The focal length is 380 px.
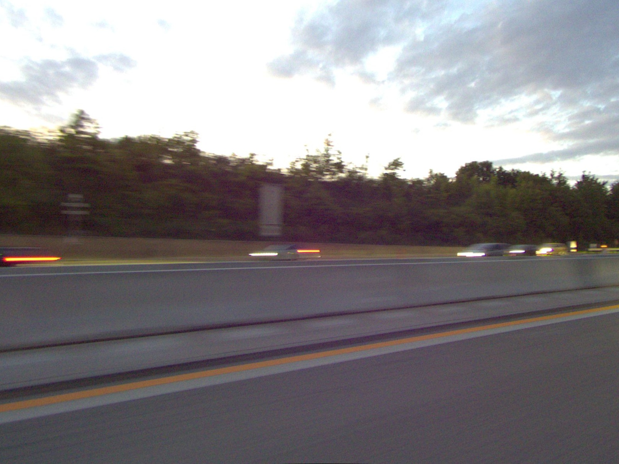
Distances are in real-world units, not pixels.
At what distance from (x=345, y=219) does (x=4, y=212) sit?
29.7 meters

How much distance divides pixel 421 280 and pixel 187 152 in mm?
37836

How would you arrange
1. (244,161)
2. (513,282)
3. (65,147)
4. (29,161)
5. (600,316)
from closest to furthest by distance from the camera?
(600,316) < (513,282) < (29,161) < (65,147) < (244,161)

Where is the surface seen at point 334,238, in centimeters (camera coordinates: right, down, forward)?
(278, 69, 4091)

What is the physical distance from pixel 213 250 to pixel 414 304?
27318 mm

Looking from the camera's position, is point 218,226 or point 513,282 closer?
point 513,282

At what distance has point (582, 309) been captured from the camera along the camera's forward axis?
7.65 m

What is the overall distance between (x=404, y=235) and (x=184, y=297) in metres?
42.7

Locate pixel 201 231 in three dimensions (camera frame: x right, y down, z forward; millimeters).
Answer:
(-9652, -57, 34747)

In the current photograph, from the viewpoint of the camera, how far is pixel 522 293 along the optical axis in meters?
8.94

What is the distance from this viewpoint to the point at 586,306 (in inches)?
312

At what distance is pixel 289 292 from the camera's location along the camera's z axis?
6.29 metres

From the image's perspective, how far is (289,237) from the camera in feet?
125

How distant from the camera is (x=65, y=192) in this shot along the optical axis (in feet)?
104

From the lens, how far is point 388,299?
23.3 feet

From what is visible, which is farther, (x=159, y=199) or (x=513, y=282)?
(x=159, y=199)

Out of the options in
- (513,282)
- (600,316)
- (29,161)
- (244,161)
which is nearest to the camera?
(600,316)

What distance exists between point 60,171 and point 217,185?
14382 mm

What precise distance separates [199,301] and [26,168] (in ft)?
110

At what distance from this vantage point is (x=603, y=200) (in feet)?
217

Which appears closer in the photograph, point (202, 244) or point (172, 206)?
point (202, 244)

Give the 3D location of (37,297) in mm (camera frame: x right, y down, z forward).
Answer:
(-3274, 767, 4752)

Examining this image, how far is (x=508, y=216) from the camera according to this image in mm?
55200
